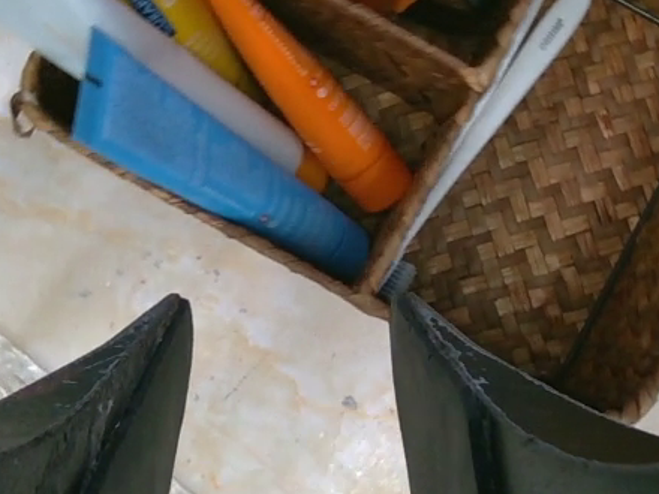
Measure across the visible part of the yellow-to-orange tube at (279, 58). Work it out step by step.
Real span ≈ 2.1 cm
Opposite edges: (257, 78), (298, 43)
Apparent span = sqrt((298 - 257)^2 + (78 - 43)^2) = 54 px
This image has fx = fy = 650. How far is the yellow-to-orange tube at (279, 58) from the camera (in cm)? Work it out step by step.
Depth = focal length * real span / apparent span = 650 * 2.1 / 54 = 25.3 cm
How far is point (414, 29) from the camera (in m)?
0.295
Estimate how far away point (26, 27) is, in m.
0.211
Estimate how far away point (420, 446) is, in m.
0.113
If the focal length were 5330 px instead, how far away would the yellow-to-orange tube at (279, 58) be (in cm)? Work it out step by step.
Depth = focal length * real span / apparent span = 5330 * 2.1 / 54 = 207.3 cm
